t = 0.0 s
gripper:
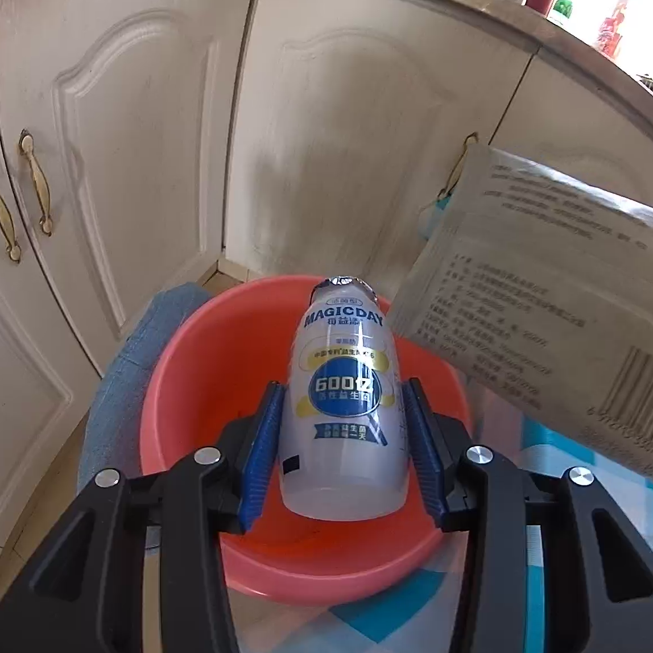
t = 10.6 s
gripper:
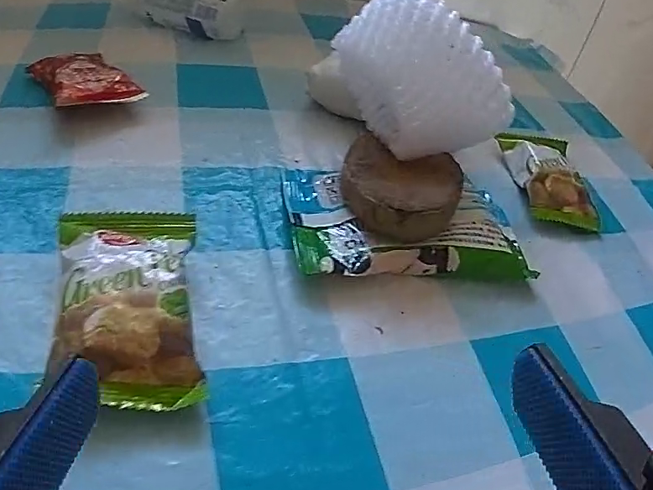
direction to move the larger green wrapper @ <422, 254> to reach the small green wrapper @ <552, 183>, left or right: right
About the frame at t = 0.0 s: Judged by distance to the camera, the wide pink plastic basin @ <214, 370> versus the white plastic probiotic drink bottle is farther.
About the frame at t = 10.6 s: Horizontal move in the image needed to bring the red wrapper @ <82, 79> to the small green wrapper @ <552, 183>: right.
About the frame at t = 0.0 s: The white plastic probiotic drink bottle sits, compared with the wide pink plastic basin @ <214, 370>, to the right in the photo.
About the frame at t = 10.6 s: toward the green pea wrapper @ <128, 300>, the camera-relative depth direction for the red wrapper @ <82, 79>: closer
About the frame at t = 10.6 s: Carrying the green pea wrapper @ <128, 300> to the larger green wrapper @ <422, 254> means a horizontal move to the right in the frame.
